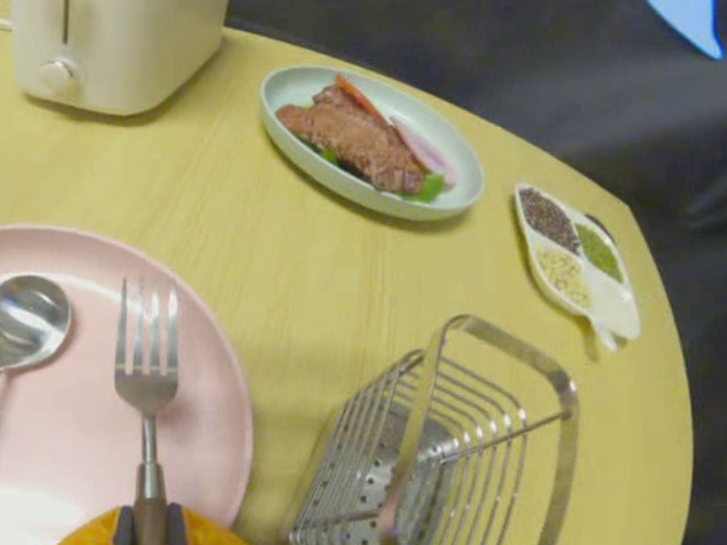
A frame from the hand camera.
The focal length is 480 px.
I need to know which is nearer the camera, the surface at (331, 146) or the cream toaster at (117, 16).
The cream toaster at (117, 16)

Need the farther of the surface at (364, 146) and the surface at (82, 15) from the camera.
The surface at (364, 146)

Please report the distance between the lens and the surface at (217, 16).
38.7 cm

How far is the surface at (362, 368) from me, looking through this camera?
27.0 cm

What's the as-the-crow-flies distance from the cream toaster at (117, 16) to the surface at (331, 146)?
18.1 cm

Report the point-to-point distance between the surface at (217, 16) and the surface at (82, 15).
17.1 cm

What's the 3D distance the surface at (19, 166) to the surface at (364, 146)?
24.2 cm

